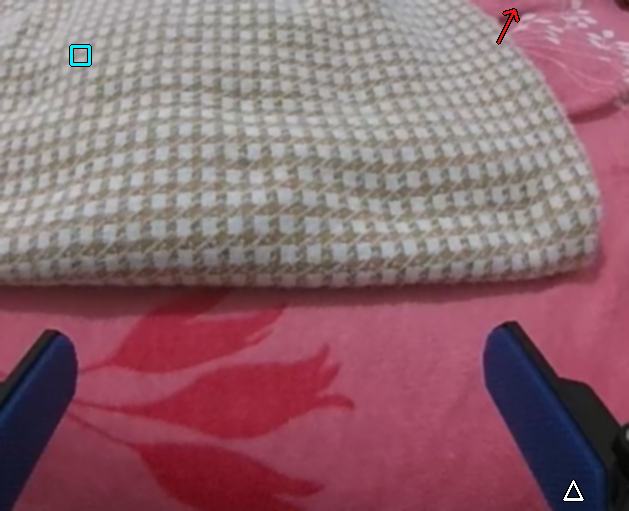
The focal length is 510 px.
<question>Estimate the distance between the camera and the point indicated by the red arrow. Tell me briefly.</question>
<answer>Roughly 17.0 inches.</answer>
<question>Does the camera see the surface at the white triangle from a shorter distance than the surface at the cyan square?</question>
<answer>Yes</answer>
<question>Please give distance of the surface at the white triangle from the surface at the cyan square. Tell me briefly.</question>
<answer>~12.7 inches</answer>
